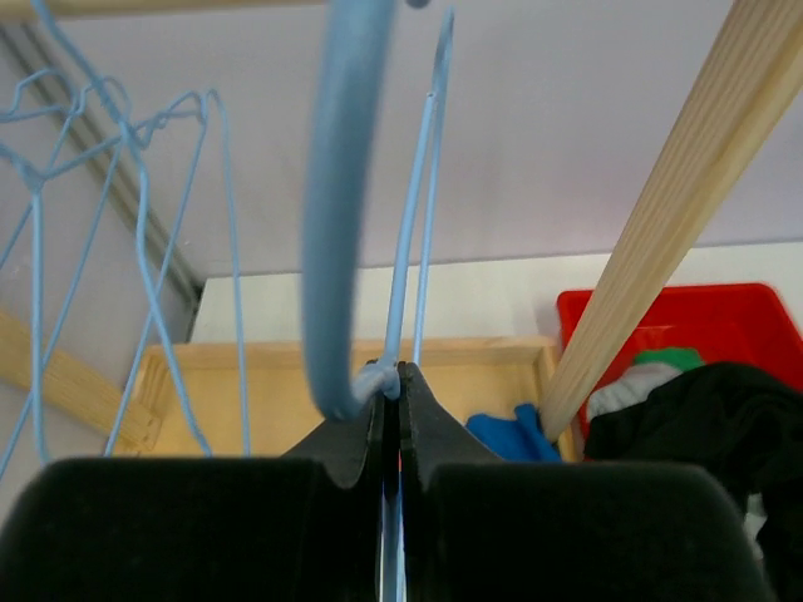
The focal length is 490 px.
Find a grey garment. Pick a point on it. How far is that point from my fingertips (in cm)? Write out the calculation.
Where the fingertips would meet: pixel (397, 369), depth ≈ 14.9 cm
Grey garment: pixel (640, 379), depth ≈ 55.3 cm
Forward = object depth − fingertip depth = 55.3 − 14.9 = 40.4 cm
Right of the fingertips ≈ 27.1 cm
Down from the fingertips ≈ 6.5 cm
Straight-line distance = √(forward² + right² + down²) = √(40.4² + 27.1² + 6.5²) = 49.1 cm
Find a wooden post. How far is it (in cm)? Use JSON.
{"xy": [748, 82], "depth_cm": 19.8}
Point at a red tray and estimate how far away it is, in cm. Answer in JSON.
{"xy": [734, 322], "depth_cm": 69.8}
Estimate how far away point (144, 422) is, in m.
0.63
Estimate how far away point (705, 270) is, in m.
0.77
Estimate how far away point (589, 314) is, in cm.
40.6
